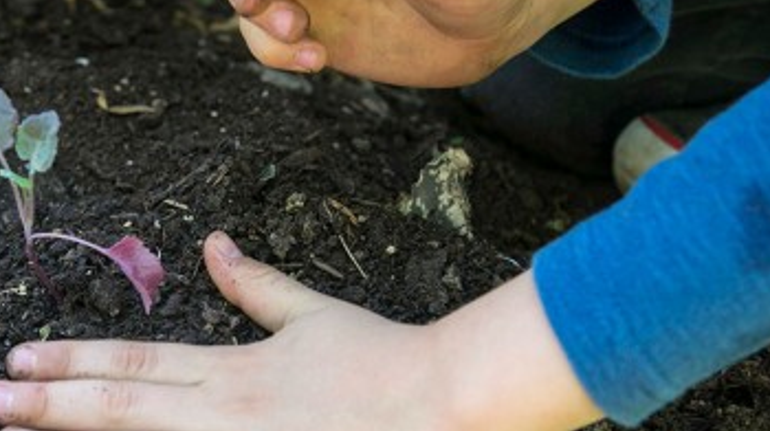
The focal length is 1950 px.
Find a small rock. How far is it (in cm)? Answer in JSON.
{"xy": [443, 192], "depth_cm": 69.5}
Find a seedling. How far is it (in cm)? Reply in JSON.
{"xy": [36, 159], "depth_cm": 62.3}
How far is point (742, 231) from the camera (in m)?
0.54
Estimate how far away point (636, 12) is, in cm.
69.5
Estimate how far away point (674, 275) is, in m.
0.55
